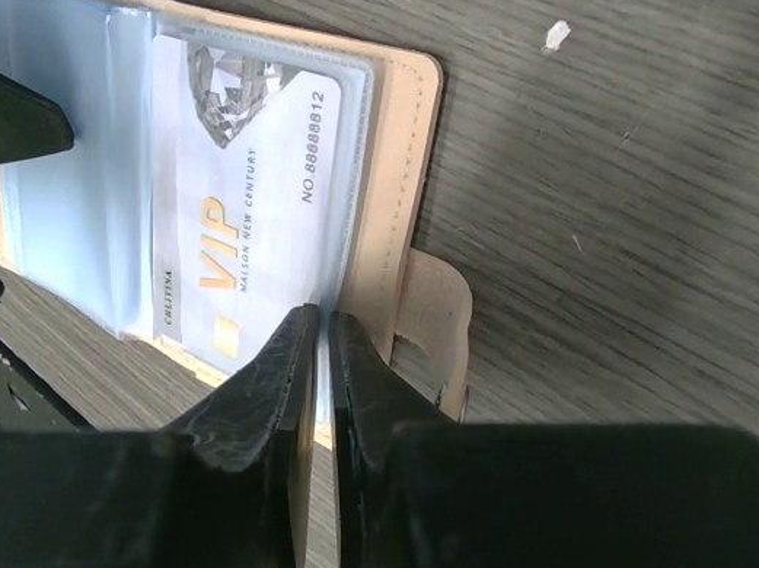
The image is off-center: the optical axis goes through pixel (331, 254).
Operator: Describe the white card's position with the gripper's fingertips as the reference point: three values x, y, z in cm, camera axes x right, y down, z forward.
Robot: [-1.7, -5.0, -0.4]
